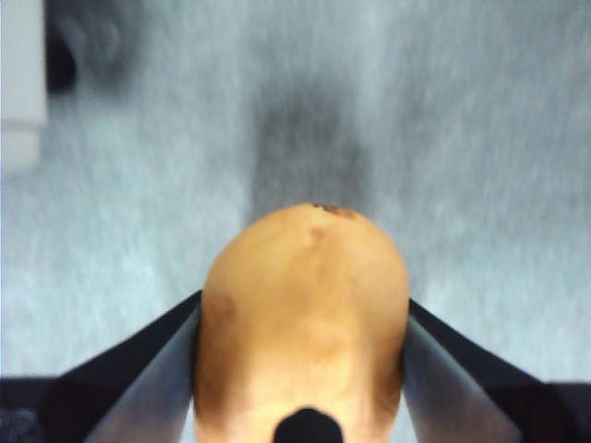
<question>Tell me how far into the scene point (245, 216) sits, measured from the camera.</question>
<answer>15.4 centimeters</answer>
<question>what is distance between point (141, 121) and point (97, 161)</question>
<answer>2.4 centimeters</answer>
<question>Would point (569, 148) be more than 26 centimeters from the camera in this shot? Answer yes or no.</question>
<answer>no</answer>
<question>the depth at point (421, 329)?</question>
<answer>9.3 centimeters</answer>
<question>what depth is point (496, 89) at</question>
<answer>13.5 centimeters</answer>
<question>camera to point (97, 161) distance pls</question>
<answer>15.6 centimeters</answer>
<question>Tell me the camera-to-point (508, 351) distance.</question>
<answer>15.4 centimeters</answer>
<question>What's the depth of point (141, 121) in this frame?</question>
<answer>15.0 centimeters</answer>
